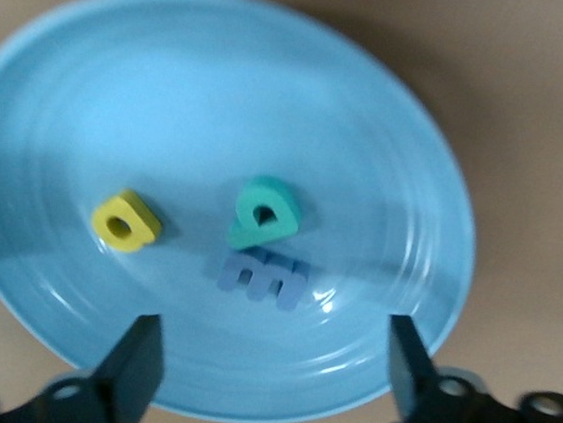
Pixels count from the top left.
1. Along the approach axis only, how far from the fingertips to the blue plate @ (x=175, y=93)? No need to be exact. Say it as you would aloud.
Thirteen millimetres
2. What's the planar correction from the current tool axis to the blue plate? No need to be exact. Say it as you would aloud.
Left by thirty-six millimetres and up by eighty-three millimetres
